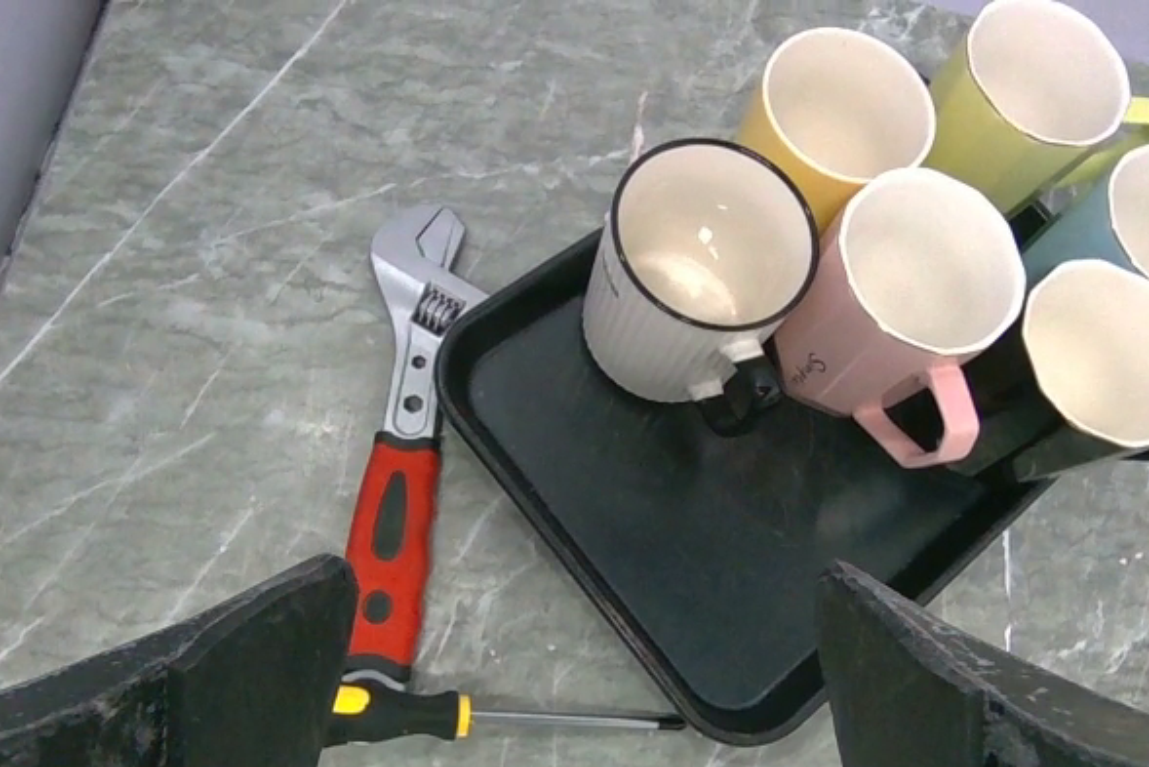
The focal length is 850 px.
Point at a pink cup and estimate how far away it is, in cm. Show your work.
Position in the image: (911, 301)
Edges: (859, 419), (974, 189)
Size in pixels = sqrt((974 - 859)^2 + (419 - 189)^2) = 257 px
True size ≈ 10.9 cm
Depth = focal length * true size / size in pixels = 850 * 10.9 / 257 = 36.1 cm
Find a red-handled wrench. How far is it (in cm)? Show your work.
Position in the image: (430, 293)
Edges: (393, 685), (433, 205)
Size in pixels = sqrt((433 - 393)^2 + (685 - 205)^2) = 482 px
True size ≈ 23.2 cm
Depth = focal length * true size / size in pixels = 850 * 23.2 / 482 = 40.9 cm
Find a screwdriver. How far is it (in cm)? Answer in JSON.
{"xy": [383, 713], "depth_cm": 33.6}
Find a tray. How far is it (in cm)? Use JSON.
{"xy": [693, 522], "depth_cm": 40.9}
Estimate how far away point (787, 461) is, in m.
0.428
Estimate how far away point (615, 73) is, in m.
0.477
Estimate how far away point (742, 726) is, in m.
0.375
